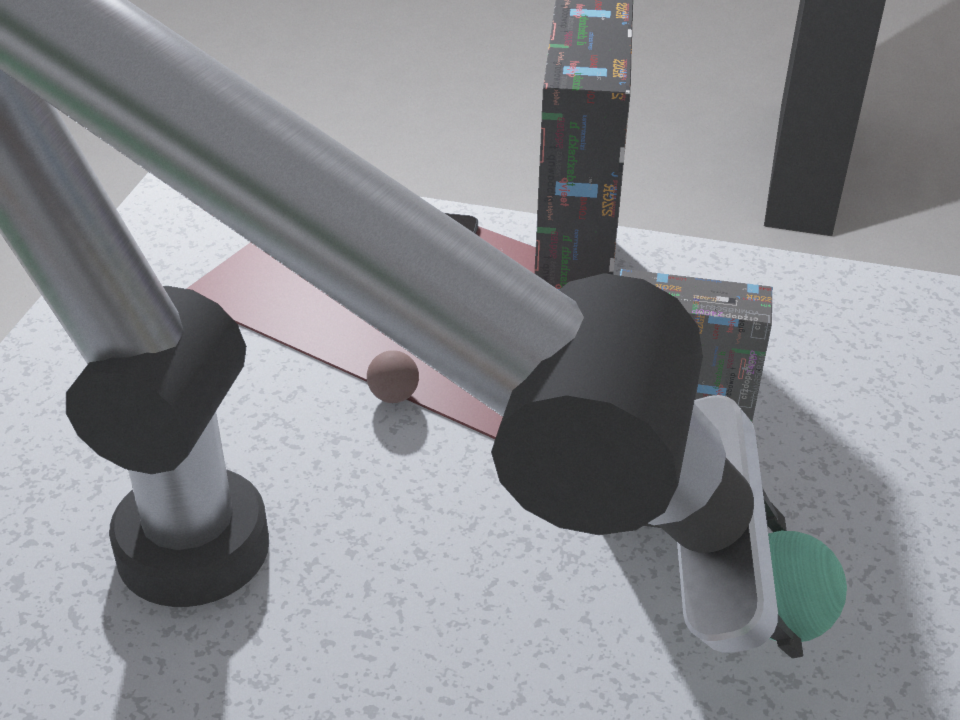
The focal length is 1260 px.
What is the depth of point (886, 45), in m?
3.050
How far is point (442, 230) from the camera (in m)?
0.532
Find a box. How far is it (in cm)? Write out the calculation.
Pixel: (583, 139)
Endpoints: (540, 142), (625, 146)
Size in the image = sqrt((625 - 540)^2 + (146 - 142)^2) = 85 px
True size: about 5.9 cm
Distance = focal length * true size / size in the image = 1260 * 5.9 / 85 = 87.5 cm
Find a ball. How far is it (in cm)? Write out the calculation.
Pixel: (392, 376)
Endpoints: (374, 358), (410, 394)
Size in the image = sqrt((410 - 374)^2 + (394 - 358)^2) = 51 px
True size: about 3.8 cm
Distance = focal length * true size / size in the image = 1260 * 3.8 / 51 = 93.9 cm
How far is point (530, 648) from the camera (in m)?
0.787
